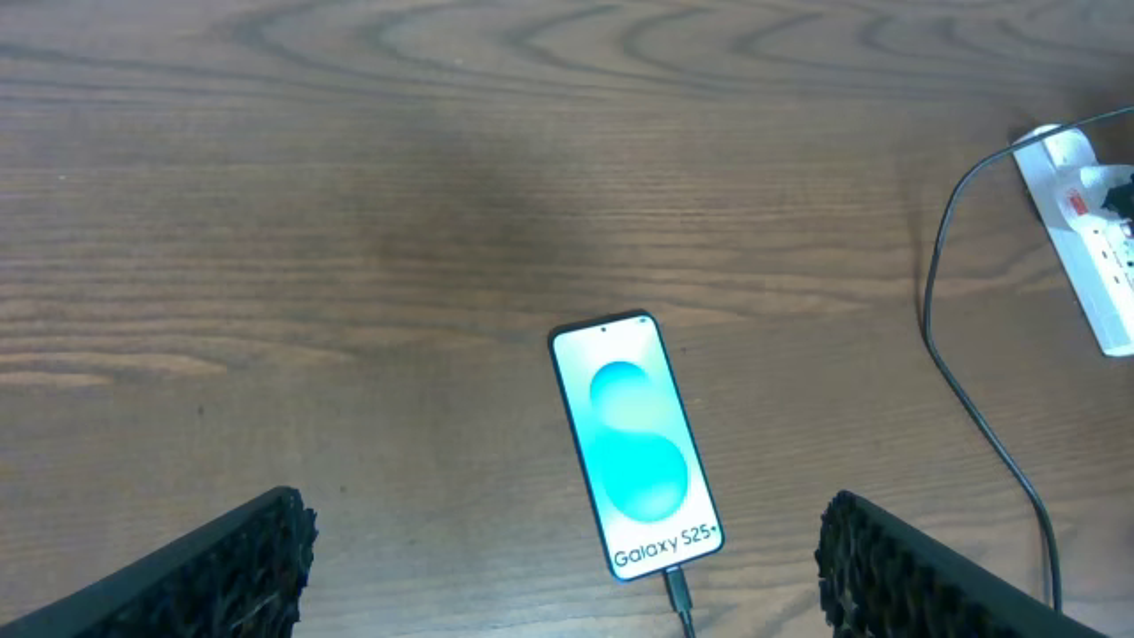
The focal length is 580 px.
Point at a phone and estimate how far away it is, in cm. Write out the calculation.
Pixel: (640, 459)
Endpoints: (593, 319), (671, 564)
Size in pixels = √((671 - 593)² + (564 - 319)²) = 257 px
True size ≈ 16.0 cm
Depth = focal length × true size / size in pixels = 580 × 16.0 / 257 = 36.1 cm
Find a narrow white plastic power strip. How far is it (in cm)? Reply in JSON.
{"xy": [1095, 248], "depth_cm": 47.0}
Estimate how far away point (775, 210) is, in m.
0.45
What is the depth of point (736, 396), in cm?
39.7
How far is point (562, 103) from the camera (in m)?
0.45
